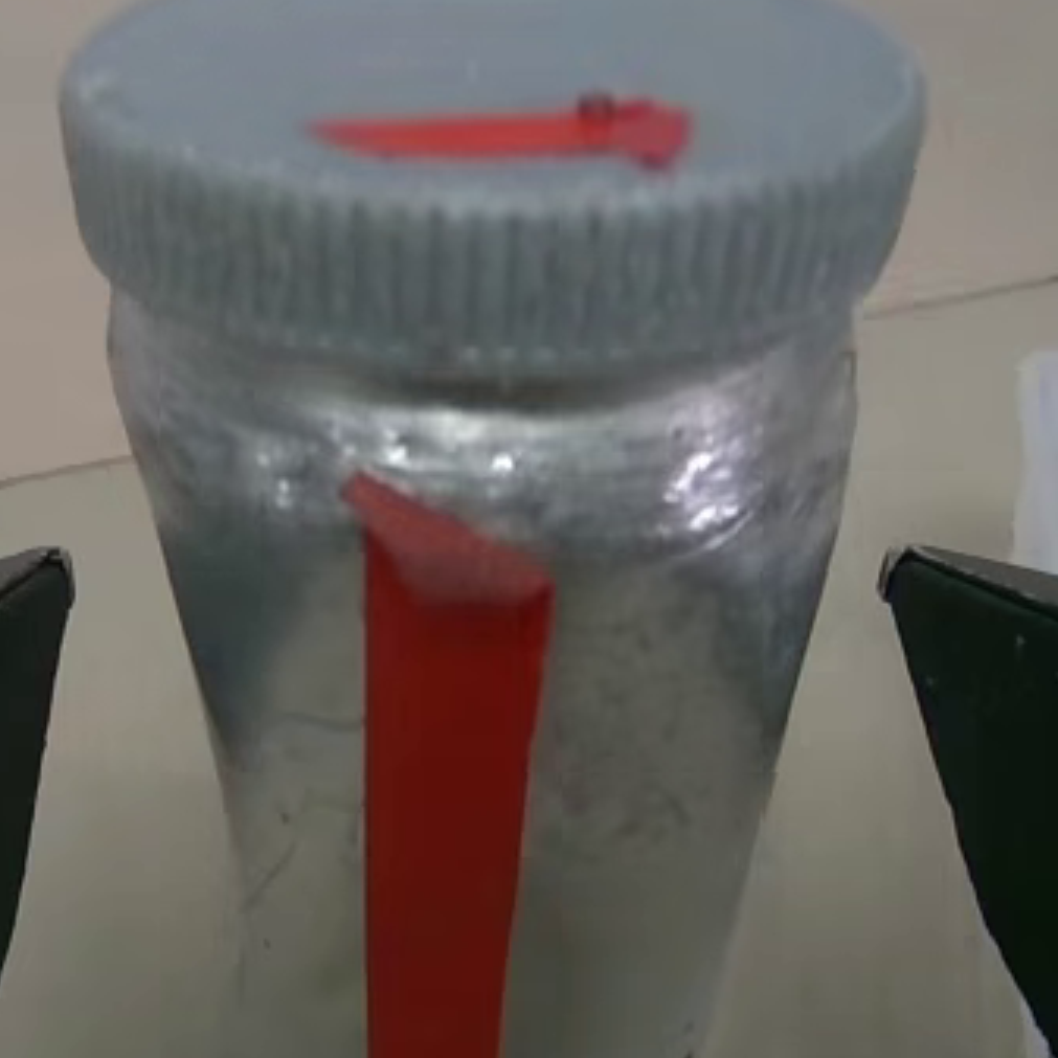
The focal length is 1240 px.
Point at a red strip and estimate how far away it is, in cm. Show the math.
Pixel: (645, 130)
Edges: (325, 120), (692, 134)
Span in pixels = sqrt((692 - 325)^2 + (134 - 120)^2) = 367 px
Actual span: about 1.9 cm
Depth = focal length * actual span / span in pixels = 1240 * 1.9 / 367 = 6.4 cm
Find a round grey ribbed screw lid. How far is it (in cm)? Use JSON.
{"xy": [240, 224], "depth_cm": 6.1}
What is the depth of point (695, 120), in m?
0.064
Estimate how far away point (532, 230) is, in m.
0.059
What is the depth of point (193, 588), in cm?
8.4
